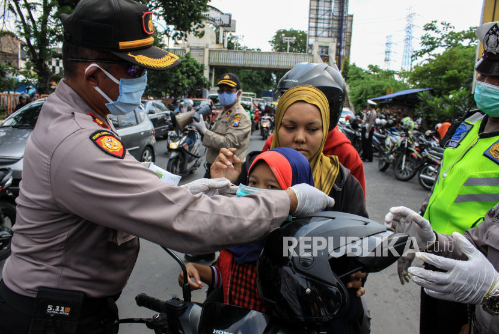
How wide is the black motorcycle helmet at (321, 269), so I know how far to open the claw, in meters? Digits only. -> 0.213
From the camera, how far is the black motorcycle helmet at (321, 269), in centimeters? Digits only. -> 82.8
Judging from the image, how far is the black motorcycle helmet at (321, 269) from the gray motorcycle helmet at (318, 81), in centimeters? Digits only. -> 70.0
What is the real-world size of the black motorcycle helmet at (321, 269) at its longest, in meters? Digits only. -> 0.329
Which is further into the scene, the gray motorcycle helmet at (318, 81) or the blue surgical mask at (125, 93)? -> gray motorcycle helmet
